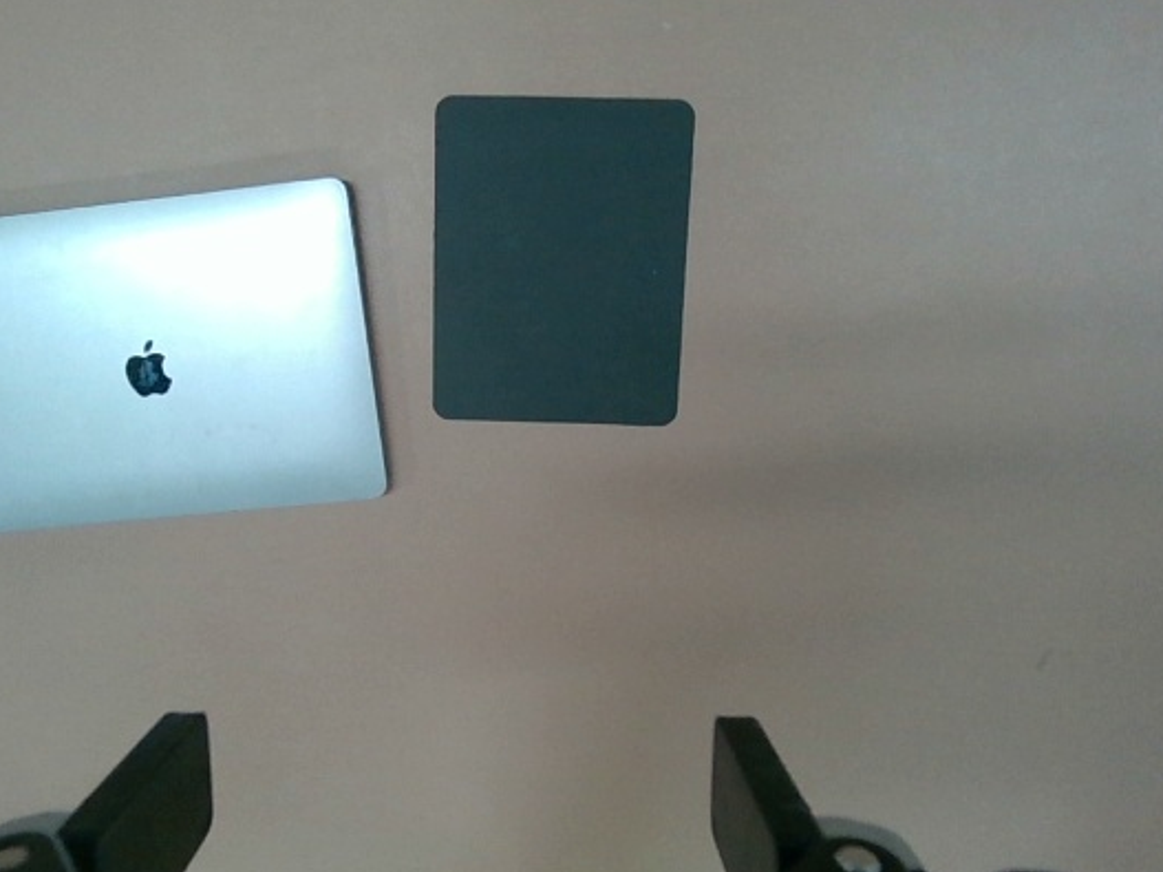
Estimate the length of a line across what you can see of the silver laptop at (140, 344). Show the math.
Physical span: about 21.1 cm
Opposite edges: (124, 204), (160, 515)
Span in the image = sqrt((160 - 124)^2 + (515 - 204)^2) = 313 px
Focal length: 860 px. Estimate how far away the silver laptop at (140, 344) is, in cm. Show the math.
Distance from the camera = focal length * physical span / span in the image = 860 * 21.1 / 313 = 58.0 cm
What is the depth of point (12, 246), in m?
0.562
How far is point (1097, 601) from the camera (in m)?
0.595
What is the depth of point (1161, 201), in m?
0.542
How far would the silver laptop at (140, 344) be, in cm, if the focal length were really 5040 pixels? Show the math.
Distance from the camera = focal length * physical span / span in the image = 5040 * 21.1 / 313 = 339.8 cm
